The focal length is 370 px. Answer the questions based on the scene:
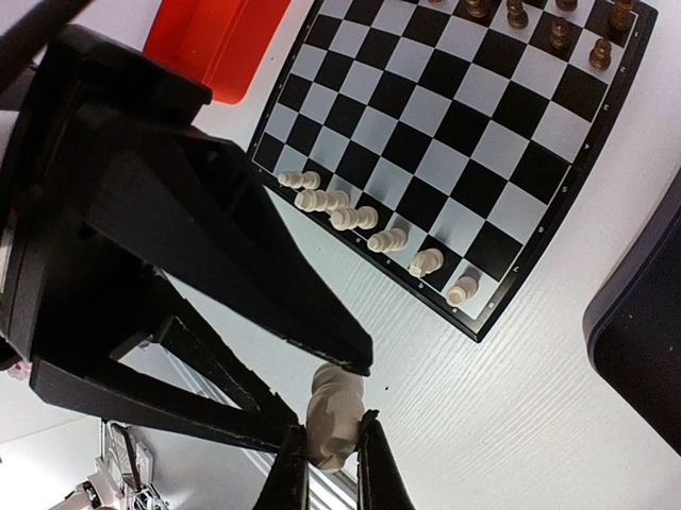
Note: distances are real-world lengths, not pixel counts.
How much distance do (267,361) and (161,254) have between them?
0.352m

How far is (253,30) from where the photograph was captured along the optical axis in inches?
12.71

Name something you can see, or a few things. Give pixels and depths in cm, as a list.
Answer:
- white table (511,404): 25.0 cm

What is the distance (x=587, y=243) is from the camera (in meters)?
0.211

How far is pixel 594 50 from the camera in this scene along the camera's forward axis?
0.539 feet

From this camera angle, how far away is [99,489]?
2.465ft

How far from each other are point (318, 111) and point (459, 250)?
168mm

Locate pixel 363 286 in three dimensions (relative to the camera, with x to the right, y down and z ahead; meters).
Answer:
(0.026, 0.027, 0.316)

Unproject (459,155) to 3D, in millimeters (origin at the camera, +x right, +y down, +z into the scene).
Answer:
(89, -71, 242)

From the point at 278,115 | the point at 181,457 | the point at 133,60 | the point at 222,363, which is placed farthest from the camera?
the point at 181,457

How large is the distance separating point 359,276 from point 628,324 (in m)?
0.223

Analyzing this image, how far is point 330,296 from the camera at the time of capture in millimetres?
99

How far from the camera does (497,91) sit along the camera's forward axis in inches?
8.66

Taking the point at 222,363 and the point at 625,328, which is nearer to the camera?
the point at 222,363

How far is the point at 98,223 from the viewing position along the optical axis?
0.059 m

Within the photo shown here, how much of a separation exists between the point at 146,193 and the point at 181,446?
0.624m

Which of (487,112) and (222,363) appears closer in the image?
(222,363)

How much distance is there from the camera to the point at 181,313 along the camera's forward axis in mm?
119
